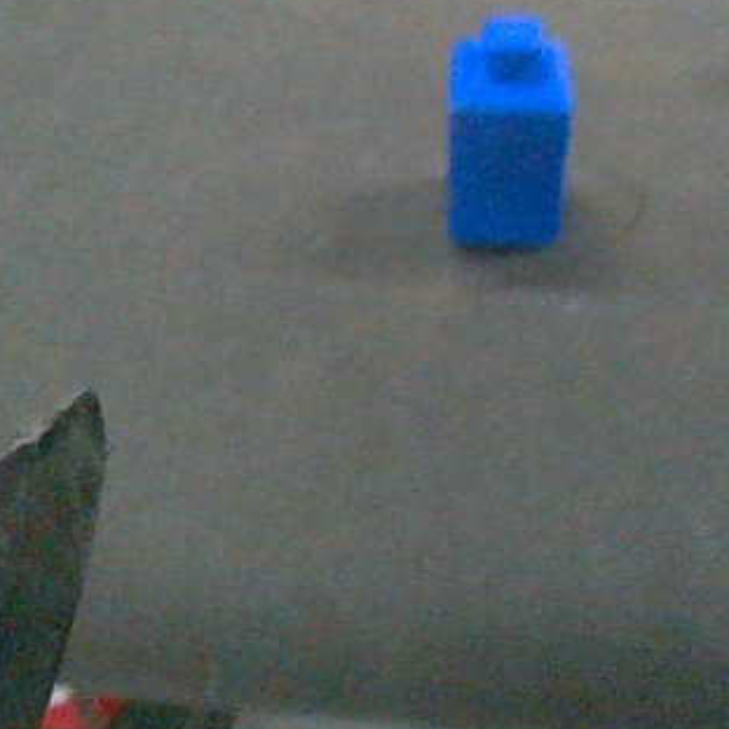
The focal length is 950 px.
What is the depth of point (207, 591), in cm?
29.0
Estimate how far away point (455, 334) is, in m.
0.357
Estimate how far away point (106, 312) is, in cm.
36.9
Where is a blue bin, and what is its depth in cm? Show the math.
Location: (509, 71)
Edge pixels: (448, 133), (568, 133)
Size in pixels = 568 - 448 = 120 px
True size ≈ 4.4 cm
Depth = focal length · true size / size in pixels = 950 · 4.4 / 120 = 34.8 cm
